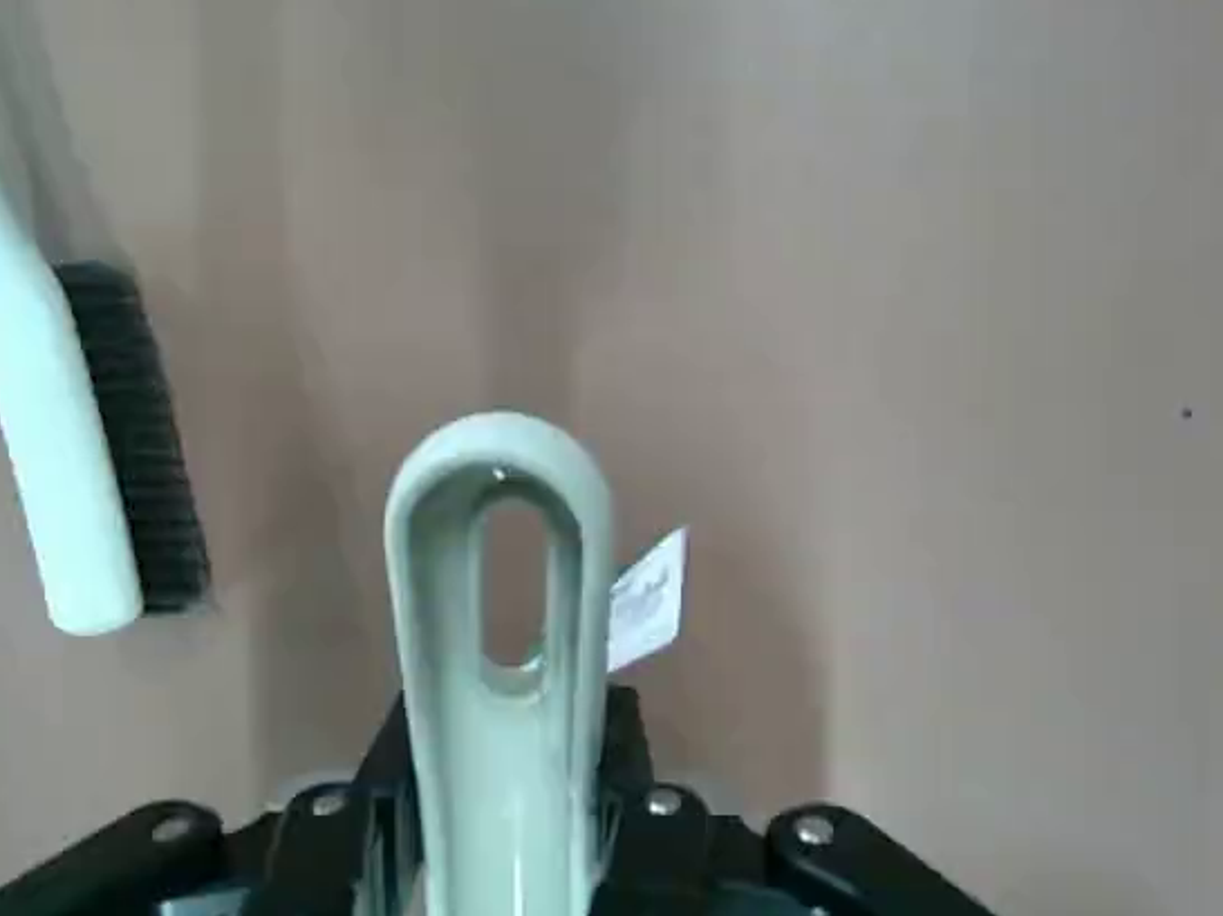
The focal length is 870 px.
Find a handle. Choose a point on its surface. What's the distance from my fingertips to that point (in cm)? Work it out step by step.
Where the fingertips would meet: pixel (522, 733), depth ≈ 15.6 cm
Handle: pixel (507, 740), depth ≈ 15.4 cm
Forward = object depth - fingertip depth = 15.4 - 15.6 = -0.2 cm
Right of the fingertips ≈ -0.3 cm
Down from the fingertips ≈ 0.1 cm
Straight-line distance = sqrt(forward^2 + right^2 + down^2) = sqrt((-0.2)^2 + (-0.3)^2 + 0.1^2) = 0.4 cm
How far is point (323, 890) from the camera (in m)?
0.083
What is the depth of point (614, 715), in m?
0.139
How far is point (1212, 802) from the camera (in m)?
0.334
